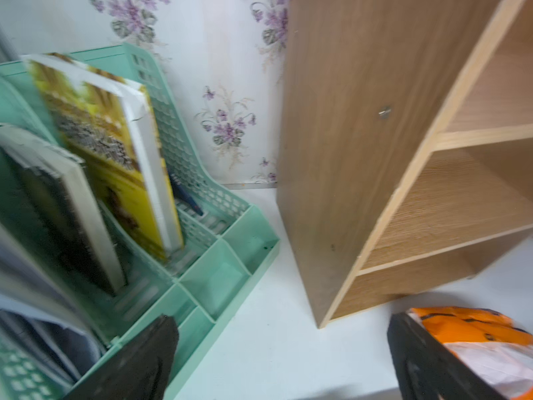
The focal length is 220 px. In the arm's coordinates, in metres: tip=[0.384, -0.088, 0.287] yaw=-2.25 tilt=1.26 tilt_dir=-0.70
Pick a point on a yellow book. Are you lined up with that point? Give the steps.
Yellow book: at (99, 107)
Spot straight below the gripper: below the picture
Gap right in the picture: about -0.206 m
Gap up in the picture: about 0.213 m
Picture right, in the arm's axes = (cos(yaw), sin(yaw)) = (cos(-2.25), sin(-2.25)) = (-0.628, -0.778)
Picture up, in the arm's axes = (-sin(yaw), cos(yaw)) = (0.778, -0.628)
Move = gap right * picture right + gap up * picture up = -0.206 * (-0.628, -0.778) + 0.213 * (0.778, -0.628) = (0.295, 0.027) m
Goal = tip + move = (0.384, -0.088) + (0.295, 0.027) = (0.679, -0.061) m
Length of the move = sqrt(0.295^2 + 0.027^2) = 0.296 m
Lined up (within 0.02 m)? 0.296 >= 0.02, so no
